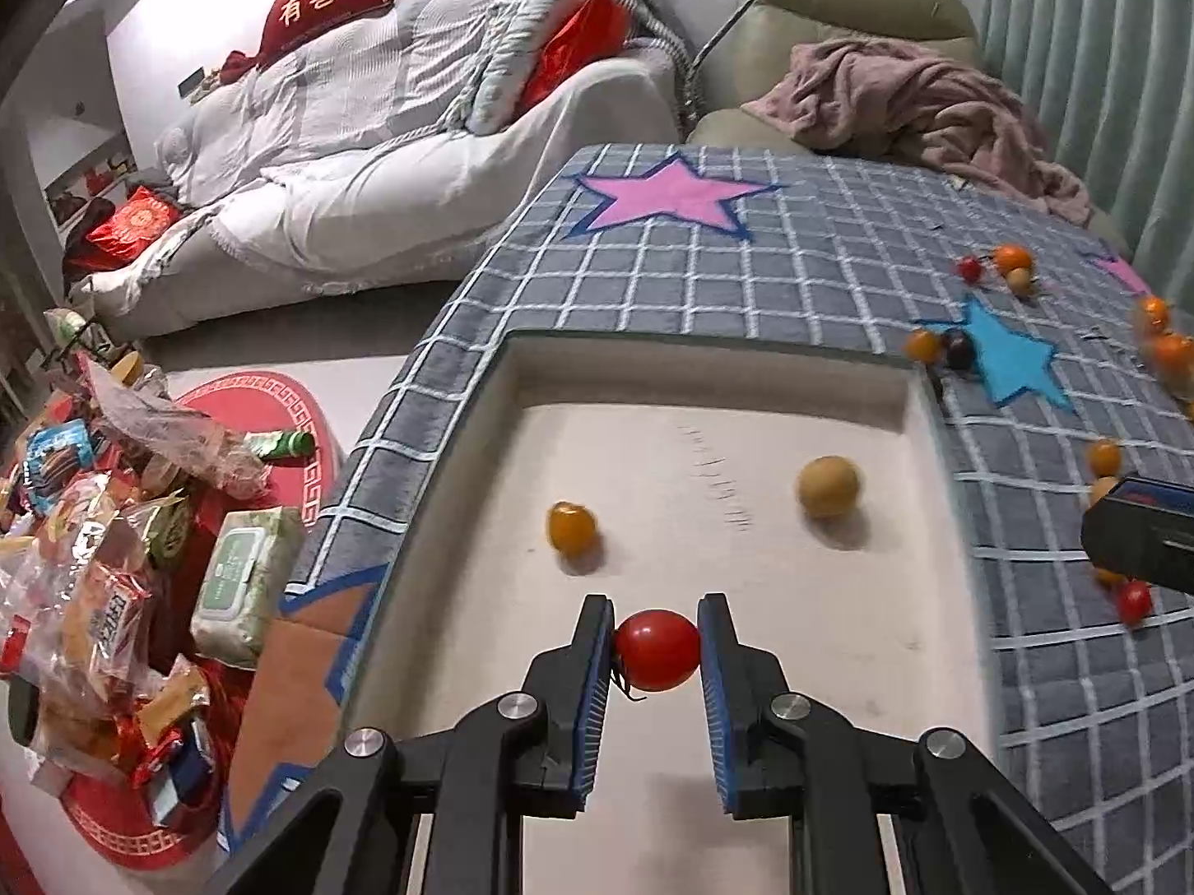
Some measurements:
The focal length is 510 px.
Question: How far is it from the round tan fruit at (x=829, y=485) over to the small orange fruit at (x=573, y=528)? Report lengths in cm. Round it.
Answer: around 10 cm

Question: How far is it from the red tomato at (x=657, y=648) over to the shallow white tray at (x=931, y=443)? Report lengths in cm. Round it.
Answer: around 16 cm

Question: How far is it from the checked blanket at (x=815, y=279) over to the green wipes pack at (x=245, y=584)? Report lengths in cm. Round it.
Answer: around 53 cm

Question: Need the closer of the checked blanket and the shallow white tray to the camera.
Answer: the shallow white tray

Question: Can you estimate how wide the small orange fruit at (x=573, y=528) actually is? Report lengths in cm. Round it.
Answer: around 2 cm

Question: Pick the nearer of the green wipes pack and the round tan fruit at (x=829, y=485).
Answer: the round tan fruit

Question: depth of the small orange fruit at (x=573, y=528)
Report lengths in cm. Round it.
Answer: around 19 cm

